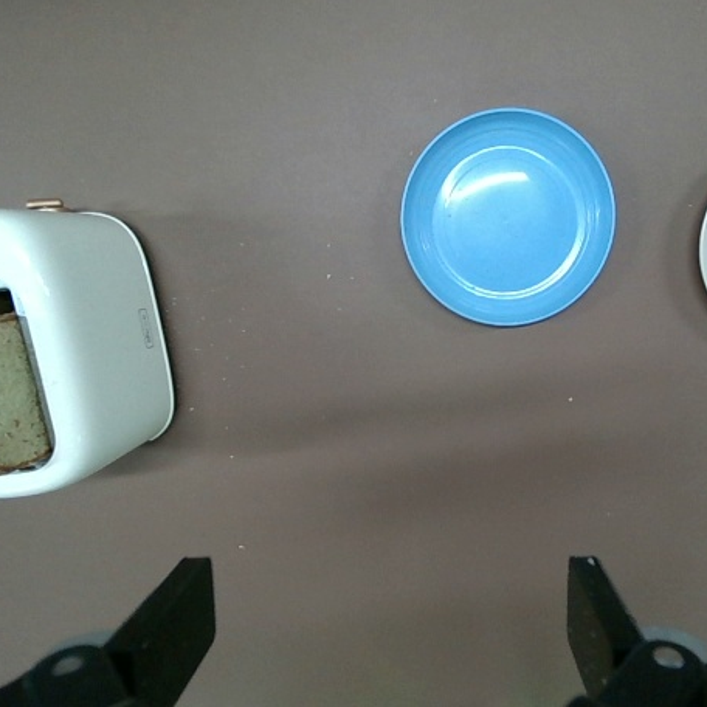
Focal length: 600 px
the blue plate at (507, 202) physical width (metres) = 0.198
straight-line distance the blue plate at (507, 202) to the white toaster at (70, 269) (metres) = 0.378
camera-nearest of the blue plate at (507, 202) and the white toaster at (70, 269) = white toaster
